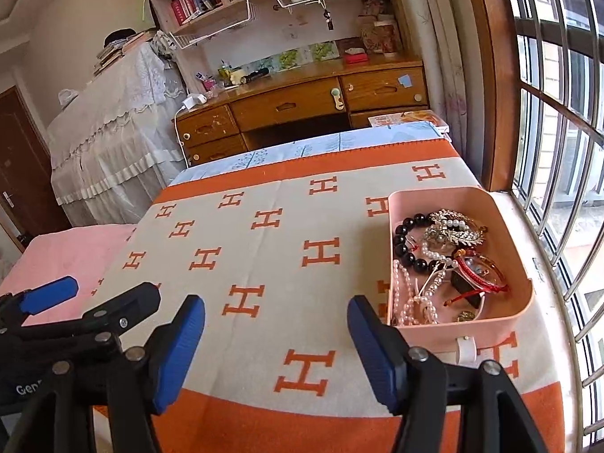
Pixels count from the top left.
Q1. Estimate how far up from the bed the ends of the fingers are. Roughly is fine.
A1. around 130 mm

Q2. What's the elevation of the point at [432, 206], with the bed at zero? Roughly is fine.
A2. around 22 mm

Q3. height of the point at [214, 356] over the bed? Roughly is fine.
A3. around 0 mm

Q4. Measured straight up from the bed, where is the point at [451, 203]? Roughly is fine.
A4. around 23 mm

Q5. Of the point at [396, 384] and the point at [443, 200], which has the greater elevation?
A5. the point at [396, 384]

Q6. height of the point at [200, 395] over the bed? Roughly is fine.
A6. around 0 mm

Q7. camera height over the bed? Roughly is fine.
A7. around 234 mm

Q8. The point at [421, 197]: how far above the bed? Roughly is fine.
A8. around 34 mm

